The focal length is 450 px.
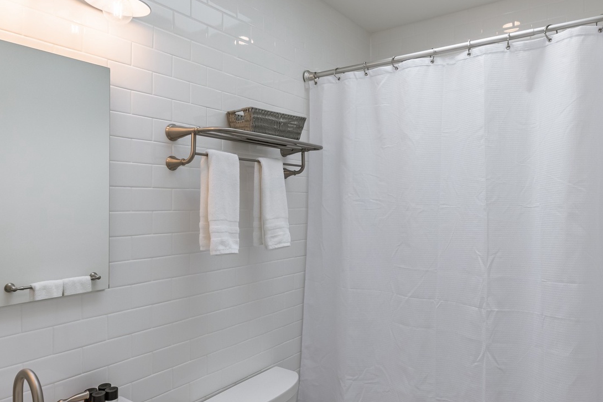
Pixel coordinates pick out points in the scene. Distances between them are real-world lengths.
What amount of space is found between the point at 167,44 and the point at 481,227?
54.8 inches

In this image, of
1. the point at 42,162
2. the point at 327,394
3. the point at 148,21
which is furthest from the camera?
the point at 327,394

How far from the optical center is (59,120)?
1289 millimetres

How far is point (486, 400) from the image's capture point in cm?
177

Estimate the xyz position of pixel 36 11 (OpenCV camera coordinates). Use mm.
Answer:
(-730, -520, 1253)

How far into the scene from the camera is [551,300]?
5.38ft

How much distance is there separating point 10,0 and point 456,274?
1783 mm

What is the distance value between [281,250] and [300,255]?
0.50 ft

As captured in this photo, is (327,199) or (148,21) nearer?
(148,21)

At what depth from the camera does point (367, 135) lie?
2135 millimetres

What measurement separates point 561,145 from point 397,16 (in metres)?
1.28

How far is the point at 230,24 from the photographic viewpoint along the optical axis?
1848mm

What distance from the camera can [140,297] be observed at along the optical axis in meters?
1.50

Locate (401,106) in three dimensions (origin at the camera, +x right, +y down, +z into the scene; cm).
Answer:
(45, -43, 204)

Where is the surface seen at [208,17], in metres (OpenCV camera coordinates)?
(-0.36, -0.71, 1.75)

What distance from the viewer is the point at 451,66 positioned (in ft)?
6.31

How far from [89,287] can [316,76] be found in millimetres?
1464

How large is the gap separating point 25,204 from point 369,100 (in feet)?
4.91

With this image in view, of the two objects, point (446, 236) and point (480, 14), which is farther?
point (480, 14)

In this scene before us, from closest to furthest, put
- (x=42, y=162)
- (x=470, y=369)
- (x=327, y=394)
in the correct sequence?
(x=42, y=162), (x=470, y=369), (x=327, y=394)

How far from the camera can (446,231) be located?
6.22 feet

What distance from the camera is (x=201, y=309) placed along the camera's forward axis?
171 centimetres
